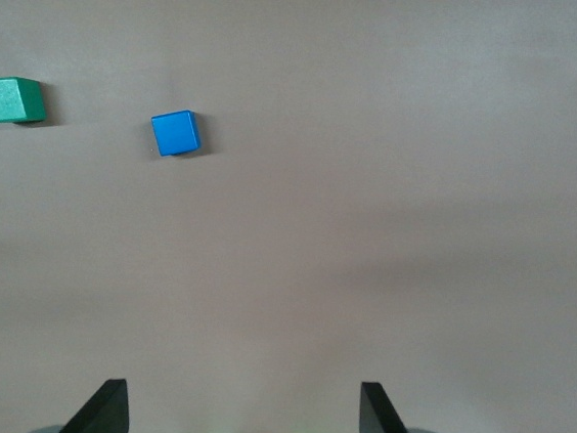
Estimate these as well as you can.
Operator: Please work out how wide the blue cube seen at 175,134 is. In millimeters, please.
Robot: 55
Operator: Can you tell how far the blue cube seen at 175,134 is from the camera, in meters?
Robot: 0.505
